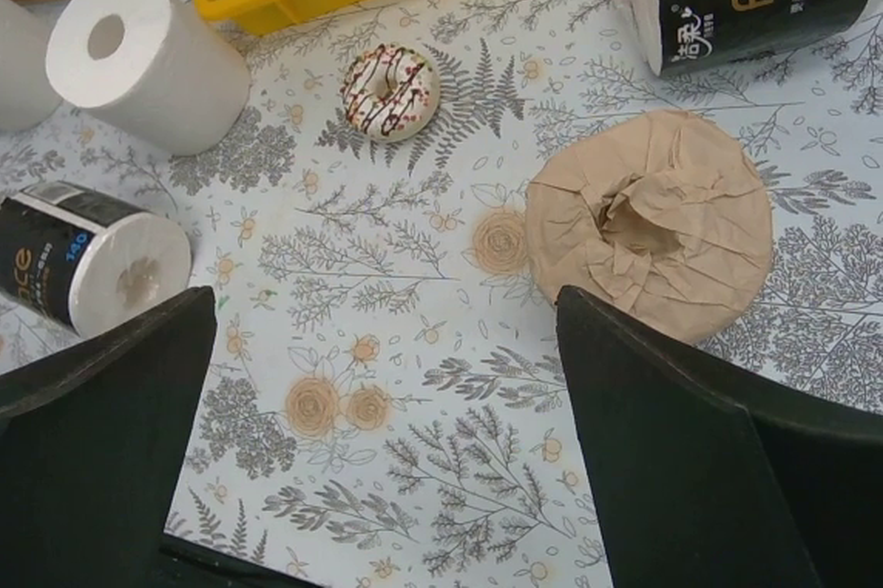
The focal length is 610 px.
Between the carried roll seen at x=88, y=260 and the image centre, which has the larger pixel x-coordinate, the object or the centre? The centre.
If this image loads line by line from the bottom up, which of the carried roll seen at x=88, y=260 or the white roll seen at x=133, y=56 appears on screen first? The carried roll.
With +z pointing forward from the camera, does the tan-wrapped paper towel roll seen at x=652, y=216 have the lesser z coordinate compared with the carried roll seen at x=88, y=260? Yes.
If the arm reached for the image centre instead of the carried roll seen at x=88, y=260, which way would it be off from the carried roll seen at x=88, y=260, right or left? Right.
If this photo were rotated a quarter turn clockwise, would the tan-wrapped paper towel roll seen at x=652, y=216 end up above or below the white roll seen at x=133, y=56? Below.
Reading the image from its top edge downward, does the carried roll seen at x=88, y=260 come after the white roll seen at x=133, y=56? Yes.
